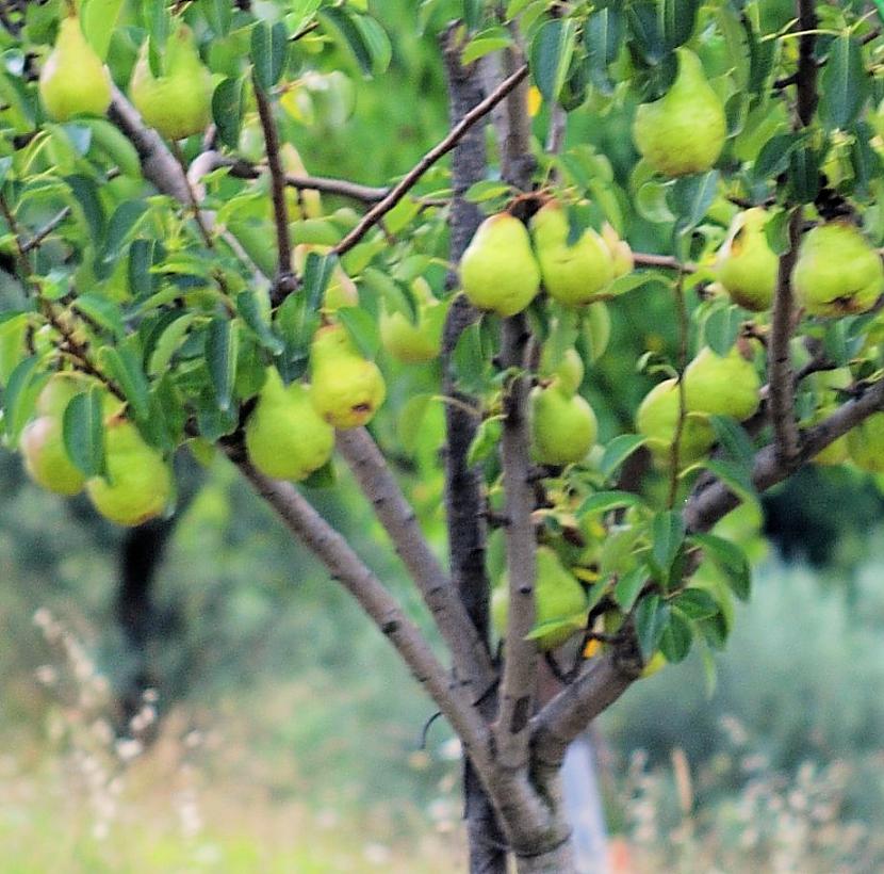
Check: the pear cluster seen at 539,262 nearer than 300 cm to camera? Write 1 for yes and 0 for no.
1

